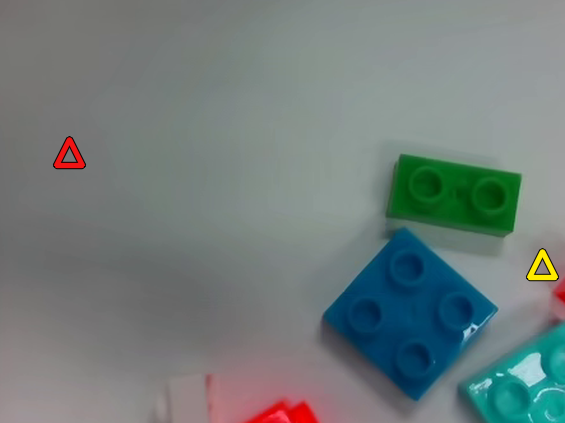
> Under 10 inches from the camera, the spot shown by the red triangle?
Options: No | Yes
Yes
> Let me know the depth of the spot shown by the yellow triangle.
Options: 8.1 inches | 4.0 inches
8.1 inches
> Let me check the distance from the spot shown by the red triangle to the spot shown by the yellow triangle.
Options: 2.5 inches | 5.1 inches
5.1 inches
